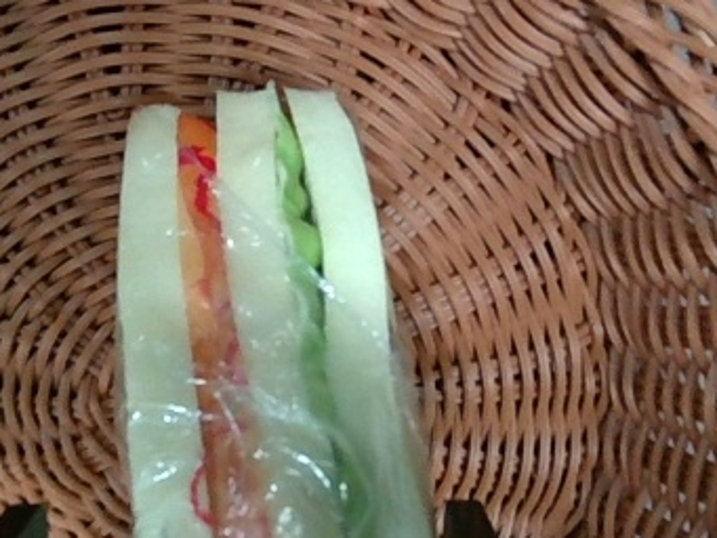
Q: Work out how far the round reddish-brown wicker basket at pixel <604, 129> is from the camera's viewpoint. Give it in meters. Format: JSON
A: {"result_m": 0.179}
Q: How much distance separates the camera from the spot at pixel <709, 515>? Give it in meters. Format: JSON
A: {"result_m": 0.193}
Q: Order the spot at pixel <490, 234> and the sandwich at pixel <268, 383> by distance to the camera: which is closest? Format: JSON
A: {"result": "sandwich at pixel <268, 383>"}
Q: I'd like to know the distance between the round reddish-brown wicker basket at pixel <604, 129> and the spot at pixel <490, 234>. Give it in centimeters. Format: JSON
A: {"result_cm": 3.9}
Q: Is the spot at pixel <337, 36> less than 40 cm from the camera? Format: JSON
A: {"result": true}
